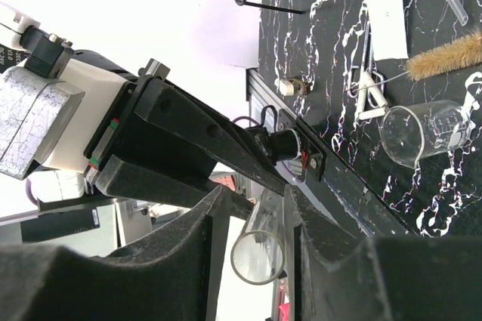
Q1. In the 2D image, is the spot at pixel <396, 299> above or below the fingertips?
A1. In the 2D image, the spot at pixel <396, 299> is below the fingertips.

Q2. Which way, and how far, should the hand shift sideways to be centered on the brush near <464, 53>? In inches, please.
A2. Probably 7.2 in to the right.

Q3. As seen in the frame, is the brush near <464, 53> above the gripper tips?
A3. Yes.

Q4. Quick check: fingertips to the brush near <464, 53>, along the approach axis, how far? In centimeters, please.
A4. Roughly 17.0 cm ahead of the tips.

